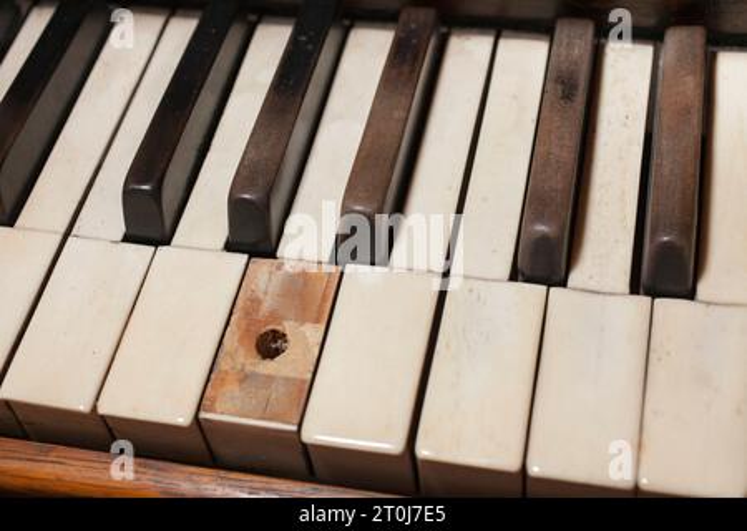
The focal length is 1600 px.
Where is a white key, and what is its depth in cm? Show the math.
Position in the image: (611, 173)
Opposite edges: (598, 289), (628, 47)
Span in pixels = √((628 − 598)² + (289 − 47)²) = 244 px
Physical span ≈ 5.8 cm
Distance from the camera = focal length × physical span ÷ span in pixels = 1600 × 5.8 ÷ 244 = 38.0 cm
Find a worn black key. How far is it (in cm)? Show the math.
Position in the image: (389, 140)
Opposite edges: (356, 259), (422, 10)
Span in pixels = √((422 − 356)² + (259 − 10)²) = 258 px
Physical span ≈ 6.2 cm
Distance from the camera = focal length × physical span ÷ span in pixels = 1600 × 6.2 ÷ 258 = 38.4 cm
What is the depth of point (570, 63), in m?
0.395
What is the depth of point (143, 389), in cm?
35.8
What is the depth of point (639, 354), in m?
0.349
